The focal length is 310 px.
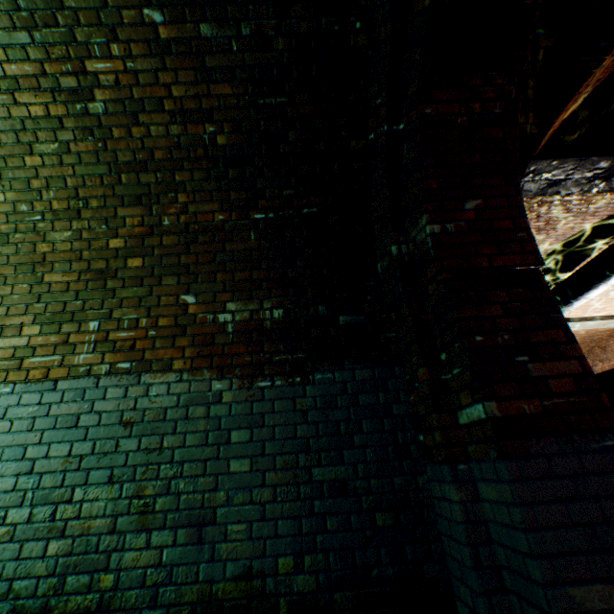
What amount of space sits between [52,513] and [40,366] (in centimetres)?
106

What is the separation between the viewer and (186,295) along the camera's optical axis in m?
2.62

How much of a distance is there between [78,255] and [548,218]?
6230mm

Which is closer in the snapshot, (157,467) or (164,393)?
(157,467)

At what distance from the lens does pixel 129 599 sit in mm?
1776

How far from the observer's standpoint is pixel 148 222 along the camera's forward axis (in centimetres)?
274

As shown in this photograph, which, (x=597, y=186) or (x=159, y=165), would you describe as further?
(x=597, y=186)

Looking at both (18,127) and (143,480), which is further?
(18,127)

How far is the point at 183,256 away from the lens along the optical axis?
2.72 m

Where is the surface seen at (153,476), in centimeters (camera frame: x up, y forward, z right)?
(-114, 206, -103)

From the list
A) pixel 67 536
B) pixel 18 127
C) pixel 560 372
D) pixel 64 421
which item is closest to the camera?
pixel 560 372

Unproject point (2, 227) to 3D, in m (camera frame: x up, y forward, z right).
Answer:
(0.70, 2.70, -2.68)

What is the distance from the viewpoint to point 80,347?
2.45 m

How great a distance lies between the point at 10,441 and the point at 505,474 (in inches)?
122

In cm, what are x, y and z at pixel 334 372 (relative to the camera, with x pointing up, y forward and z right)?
(-51, 237, 21)

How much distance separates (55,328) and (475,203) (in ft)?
11.1

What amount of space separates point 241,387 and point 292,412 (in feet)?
1.40

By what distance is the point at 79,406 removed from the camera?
2.26 m

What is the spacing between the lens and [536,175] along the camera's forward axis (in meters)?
3.63

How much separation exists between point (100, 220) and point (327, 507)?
9.68 feet

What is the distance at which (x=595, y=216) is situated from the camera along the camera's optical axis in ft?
15.9

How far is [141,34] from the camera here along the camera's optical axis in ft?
7.70

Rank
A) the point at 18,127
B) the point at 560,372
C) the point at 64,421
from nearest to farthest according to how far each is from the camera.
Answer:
the point at 560,372 → the point at 64,421 → the point at 18,127
